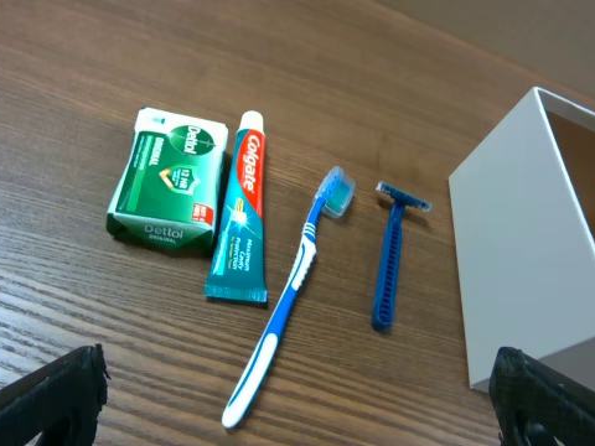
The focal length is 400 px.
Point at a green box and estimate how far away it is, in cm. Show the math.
Position in the image: (164, 203)
Edges: (124, 171), (218, 191)
Size in pixels = sqrt((218 - 124)**2 + (191 - 171)**2) = 96 px
Actual size ~ 5.1 cm
Depth = focal length * actual size / size in pixels = 400 * 5.1 / 96 = 21.2 cm
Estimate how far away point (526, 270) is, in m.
0.226
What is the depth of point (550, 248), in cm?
21.3
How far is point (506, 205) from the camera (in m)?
0.261
